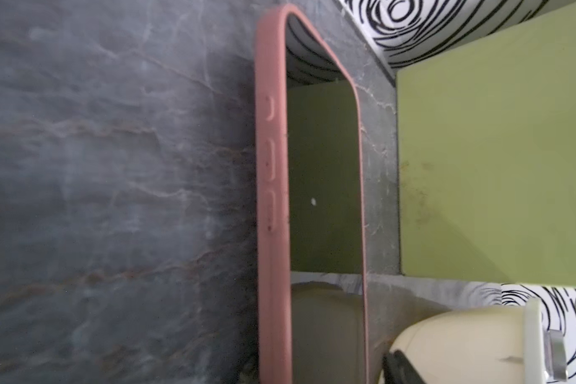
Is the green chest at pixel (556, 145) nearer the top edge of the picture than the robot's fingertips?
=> Yes
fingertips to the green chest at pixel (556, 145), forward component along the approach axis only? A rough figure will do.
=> ~9cm
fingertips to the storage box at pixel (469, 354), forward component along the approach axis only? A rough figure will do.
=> ~3cm
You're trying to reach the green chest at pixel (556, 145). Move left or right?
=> Right
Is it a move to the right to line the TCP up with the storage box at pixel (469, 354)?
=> Yes
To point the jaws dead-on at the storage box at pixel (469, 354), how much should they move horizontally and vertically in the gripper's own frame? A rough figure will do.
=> 7cm to the right; 3cm down
